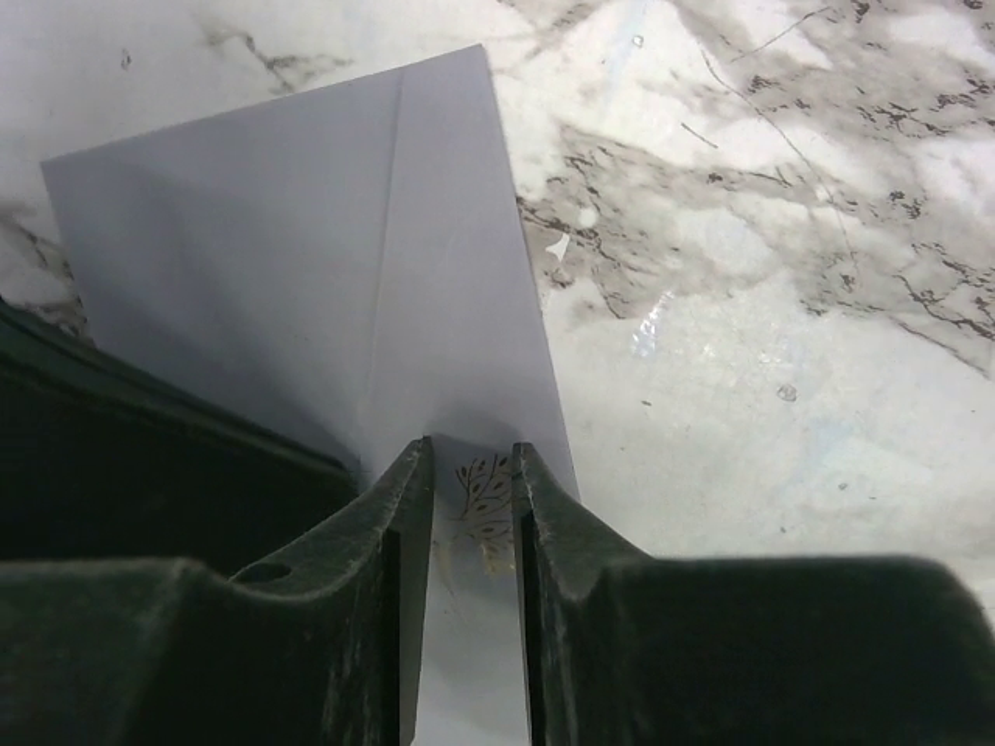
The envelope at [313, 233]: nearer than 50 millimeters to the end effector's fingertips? no
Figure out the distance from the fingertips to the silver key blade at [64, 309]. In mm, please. no silver key blade in view
